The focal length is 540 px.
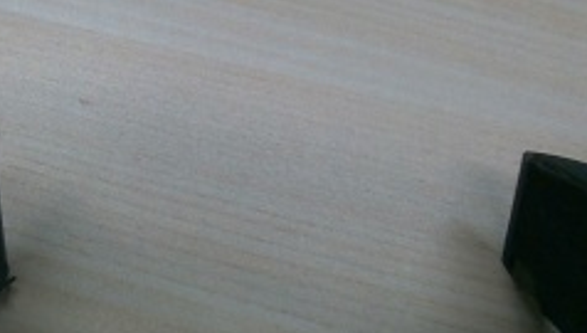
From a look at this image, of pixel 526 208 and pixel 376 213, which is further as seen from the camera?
pixel 376 213

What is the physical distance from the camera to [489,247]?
0.364 feet

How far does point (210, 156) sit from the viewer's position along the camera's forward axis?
0.360 feet

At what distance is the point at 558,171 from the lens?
0.08 meters

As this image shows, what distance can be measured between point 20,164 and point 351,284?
7.0cm

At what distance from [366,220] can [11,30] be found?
0.09 m

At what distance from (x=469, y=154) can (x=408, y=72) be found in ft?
0.07

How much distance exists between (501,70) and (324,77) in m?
0.04

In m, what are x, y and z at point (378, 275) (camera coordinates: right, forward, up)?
(0.015, 0.106, -0.020)

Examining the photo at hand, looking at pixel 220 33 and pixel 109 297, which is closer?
pixel 109 297

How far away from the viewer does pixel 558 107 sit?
12.6cm

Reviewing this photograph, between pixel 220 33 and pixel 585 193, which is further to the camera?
pixel 220 33

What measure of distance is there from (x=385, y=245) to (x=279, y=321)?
25 millimetres

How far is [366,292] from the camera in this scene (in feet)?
0.34

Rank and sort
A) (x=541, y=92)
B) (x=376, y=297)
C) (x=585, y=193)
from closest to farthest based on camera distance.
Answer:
1. (x=585, y=193)
2. (x=376, y=297)
3. (x=541, y=92)

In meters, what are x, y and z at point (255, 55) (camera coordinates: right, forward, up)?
(-0.009, 0.121, 0.025)

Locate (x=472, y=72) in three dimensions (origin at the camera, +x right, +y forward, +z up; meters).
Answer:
(0.039, 0.127, 0.021)

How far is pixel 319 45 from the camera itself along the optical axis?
124 millimetres

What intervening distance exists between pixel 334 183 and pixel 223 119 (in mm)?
27

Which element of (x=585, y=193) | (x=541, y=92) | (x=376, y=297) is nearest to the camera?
(x=585, y=193)

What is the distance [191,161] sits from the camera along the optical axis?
4.28 inches

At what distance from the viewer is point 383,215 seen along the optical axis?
0.11 m

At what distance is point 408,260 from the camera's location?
10.8cm
